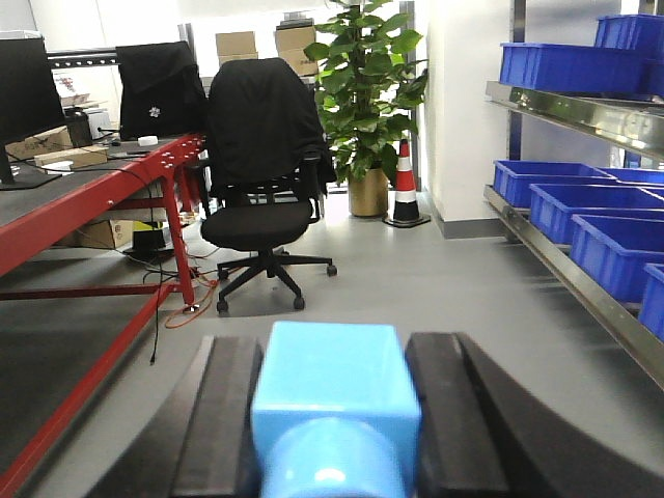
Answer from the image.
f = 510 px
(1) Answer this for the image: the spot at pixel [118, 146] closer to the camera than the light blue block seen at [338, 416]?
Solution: No.
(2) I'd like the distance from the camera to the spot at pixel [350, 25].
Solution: Roughly 308 centimetres.
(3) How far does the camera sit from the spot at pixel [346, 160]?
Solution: It's about 343 centimetres away.
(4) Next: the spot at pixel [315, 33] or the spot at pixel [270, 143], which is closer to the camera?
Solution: The spot at pixel [270, 143] is nearer.
